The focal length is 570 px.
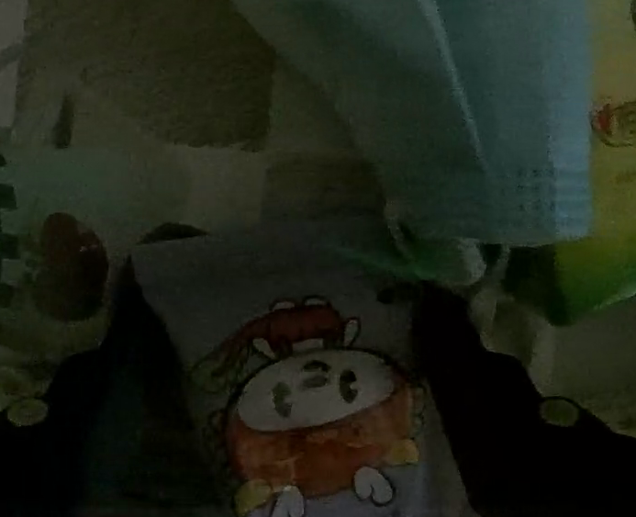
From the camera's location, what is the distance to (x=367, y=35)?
0.253ft

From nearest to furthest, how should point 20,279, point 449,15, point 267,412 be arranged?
point 449,15, point 267,412, point 20,279

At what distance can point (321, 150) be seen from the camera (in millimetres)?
120

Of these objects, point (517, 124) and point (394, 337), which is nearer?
point (517, 124)

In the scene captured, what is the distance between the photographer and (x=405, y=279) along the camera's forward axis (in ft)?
0.382

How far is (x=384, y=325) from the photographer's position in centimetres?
11.3

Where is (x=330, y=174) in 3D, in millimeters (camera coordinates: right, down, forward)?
(3, -18, 121)

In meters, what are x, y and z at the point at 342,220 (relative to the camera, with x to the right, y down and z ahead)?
(0.005, -0.008, 0.121)

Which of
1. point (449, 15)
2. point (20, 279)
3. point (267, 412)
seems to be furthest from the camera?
point (20, 279)

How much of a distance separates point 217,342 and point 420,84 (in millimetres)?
63

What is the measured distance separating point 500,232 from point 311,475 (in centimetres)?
5.3

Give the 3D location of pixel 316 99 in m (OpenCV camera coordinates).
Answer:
(0.000, -0.034, 0.117)

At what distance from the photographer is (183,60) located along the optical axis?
4.53 inches

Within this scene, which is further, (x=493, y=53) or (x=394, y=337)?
(x=394, y=337)

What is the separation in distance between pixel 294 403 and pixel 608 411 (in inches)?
3.35

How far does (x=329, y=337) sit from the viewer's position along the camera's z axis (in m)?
0.111

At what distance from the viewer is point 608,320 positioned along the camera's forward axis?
0.424ft

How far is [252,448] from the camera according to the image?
0.327ft

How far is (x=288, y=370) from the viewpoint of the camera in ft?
0.348

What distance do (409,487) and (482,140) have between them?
0.063m

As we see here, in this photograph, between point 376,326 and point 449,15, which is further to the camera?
point 376,326

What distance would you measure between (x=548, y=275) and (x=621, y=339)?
49mm

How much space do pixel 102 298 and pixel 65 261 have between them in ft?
0.041
